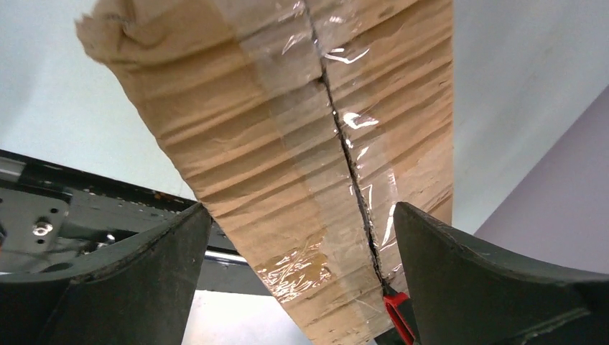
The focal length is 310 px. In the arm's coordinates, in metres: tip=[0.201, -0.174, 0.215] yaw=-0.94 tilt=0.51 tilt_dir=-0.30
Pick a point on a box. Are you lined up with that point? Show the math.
Box: at (288, 93)
Going straight down, the gripper lands at: (300, 207)
Error right in the image ~ -0.004 m
Error up in the image ~ 0.057 m
Image right, in the arm's axes = (cos(yaw), sin(yaw)) = (cos(-0.94), sin(-0.94)) = (0.590, -0.808)
Image up, in the arm's axes = (-sin(yaw), cos(yaw)) = (0.808, 0.590)
Move = error right * image right + error up * image up = -0.004 * (0.590, -0.808) + 0.057 * (0.808, 0.590) = (0.044, 0.037) m
New position = tip + move = (0.201, -0.174) + (0.044, 0.037) = (0.245, -0.137) m
Distance to move = sqrt(0.044**2 + 0.037**2) = 0.057 m
Lined up (within 0.02 m)? 0.057 >= 0.02, so no
